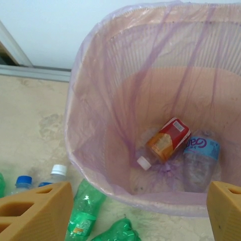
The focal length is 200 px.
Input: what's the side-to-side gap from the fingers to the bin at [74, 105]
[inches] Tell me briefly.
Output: Estimate: 2.5 inches left.
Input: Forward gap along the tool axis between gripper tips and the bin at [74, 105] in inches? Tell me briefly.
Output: 4.2 inches ahead.
